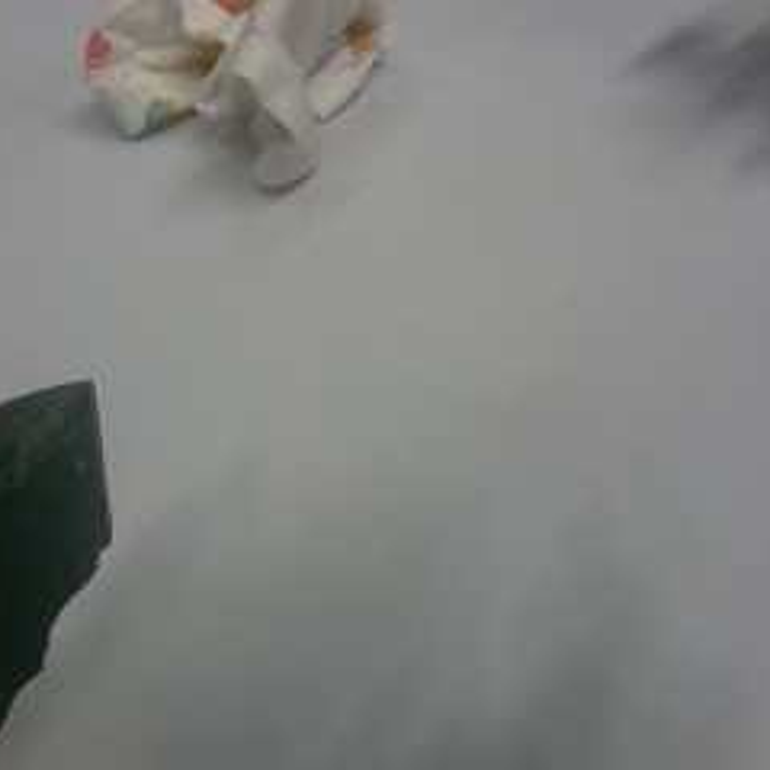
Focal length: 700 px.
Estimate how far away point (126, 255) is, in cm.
22.8
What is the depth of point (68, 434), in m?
0.08
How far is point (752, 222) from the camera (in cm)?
25.6
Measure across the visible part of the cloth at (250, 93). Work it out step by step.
Actual size ≈ 10.4 cm
Opposite edges: (94, 93), (354, 93)
Size in pixels = 354 − 94 = 260 px
